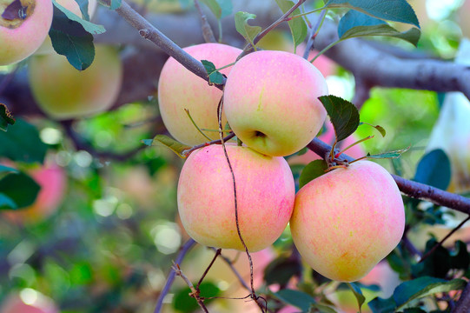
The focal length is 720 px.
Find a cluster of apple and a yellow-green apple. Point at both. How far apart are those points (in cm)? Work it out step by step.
Cluster of apple: pixel (262, 170), depth ≈ 47.3 cm
Yellow-green apple: pixel (347, 220), depth ≈ 46.8 cm
Offset in the image plane ≈ 6.4 cm
Depth offset = 47.3 − 46.8 = 0.5 cm
Total distance = √(offset in the image plane² + depth offset²) = √(6.4² + 0.5²) = 6.4 cm
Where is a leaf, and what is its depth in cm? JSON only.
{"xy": [372, 28], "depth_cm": 50.2}
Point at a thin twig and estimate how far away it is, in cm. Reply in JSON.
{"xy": [208, 143], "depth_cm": 49.2}
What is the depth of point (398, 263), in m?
0.673
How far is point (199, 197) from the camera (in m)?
0.469
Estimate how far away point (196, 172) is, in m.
0.475
